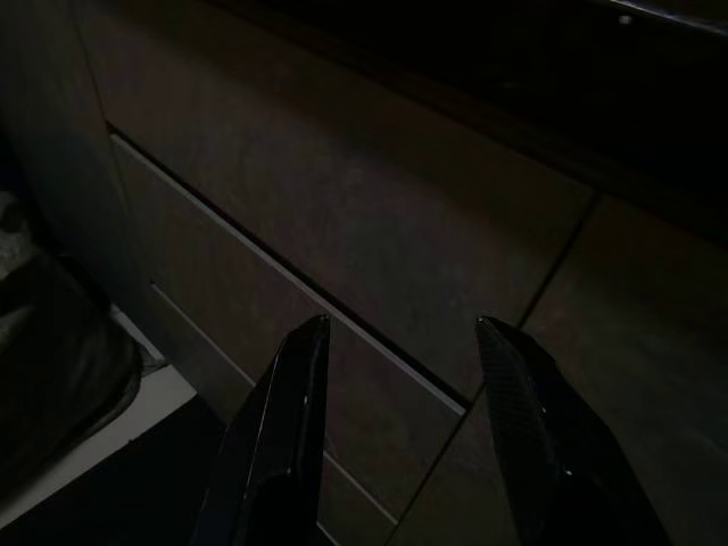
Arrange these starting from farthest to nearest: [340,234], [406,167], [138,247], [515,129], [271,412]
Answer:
[138,247] > [340,234] > [406,167] > [515,129] > [271,412]

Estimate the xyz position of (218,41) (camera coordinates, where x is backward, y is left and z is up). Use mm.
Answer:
(-290, 91, 139)

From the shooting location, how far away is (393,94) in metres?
0.216

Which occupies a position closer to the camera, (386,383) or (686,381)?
(686,381)

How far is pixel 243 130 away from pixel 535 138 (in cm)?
20.5

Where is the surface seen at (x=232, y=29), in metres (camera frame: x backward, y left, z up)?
(-0.275, 0.078, 0.139)

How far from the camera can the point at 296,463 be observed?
6.7cm

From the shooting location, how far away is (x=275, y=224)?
34.3 cm

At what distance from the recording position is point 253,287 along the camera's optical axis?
425 millimetres

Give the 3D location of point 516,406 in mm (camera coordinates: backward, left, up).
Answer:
(-85, -28, -27)

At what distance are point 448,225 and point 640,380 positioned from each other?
0.109m

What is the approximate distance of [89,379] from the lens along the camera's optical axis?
2.703 ft

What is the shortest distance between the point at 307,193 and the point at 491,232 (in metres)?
0.130

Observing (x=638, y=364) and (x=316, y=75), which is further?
(x=316, y=75)

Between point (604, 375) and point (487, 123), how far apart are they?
0.127m

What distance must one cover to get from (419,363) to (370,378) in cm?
5.7

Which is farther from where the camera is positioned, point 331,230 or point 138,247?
point 138,247

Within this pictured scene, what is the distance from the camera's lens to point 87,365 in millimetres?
816

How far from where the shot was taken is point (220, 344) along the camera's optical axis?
0.567 m

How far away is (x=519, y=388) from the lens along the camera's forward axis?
0.084 metres

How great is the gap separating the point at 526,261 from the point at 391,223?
3.06 inches

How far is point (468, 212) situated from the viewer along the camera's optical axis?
0.712ft

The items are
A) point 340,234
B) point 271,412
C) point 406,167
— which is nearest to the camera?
point 271,412
